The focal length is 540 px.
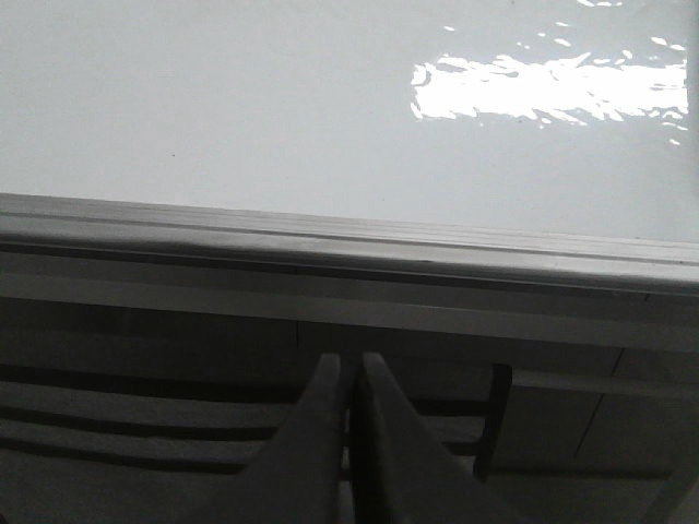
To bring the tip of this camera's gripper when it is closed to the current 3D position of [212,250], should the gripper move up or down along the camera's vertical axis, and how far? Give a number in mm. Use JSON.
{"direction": "up", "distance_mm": 29}

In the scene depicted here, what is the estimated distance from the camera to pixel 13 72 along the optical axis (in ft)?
0.845

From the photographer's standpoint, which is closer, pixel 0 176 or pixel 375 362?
pixel 375 362

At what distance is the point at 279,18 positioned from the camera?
0.845 feet

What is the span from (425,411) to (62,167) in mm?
257

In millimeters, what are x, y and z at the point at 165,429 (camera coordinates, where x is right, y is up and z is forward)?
(-132, -136, 390)

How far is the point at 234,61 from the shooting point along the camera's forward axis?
0.836 feet

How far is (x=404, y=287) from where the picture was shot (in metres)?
0.244

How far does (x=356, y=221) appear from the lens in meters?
0.240

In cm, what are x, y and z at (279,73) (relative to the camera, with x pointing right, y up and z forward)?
(-3.3, 7.8, 25.3)

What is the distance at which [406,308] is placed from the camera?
256mm

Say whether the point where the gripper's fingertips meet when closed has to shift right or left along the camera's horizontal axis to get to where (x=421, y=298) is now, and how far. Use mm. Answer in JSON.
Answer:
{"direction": "right", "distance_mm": 33}

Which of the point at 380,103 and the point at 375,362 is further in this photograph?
the point at 380,103

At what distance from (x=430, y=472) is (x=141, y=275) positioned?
209 mm

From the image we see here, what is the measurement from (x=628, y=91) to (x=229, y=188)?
0.185 meters

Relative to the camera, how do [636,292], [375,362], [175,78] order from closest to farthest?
[375,362], [636,292], [175,78]

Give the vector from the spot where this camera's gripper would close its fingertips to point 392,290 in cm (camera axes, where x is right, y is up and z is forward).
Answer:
(2.0, 1.0, 13.0)

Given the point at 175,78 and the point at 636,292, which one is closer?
the point at 636,292

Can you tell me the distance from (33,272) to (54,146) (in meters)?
0.059

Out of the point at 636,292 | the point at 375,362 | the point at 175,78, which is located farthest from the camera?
the point at 175,78

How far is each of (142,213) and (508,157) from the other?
16.5 cm

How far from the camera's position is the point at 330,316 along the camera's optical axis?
266 mm

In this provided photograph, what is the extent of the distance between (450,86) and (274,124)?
0.272ft

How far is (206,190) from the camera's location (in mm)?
245

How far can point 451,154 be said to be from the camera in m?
0.244

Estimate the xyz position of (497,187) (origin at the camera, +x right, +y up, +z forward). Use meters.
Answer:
(0.066, 0.024, 0.240)

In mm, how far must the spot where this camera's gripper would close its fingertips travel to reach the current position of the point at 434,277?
127
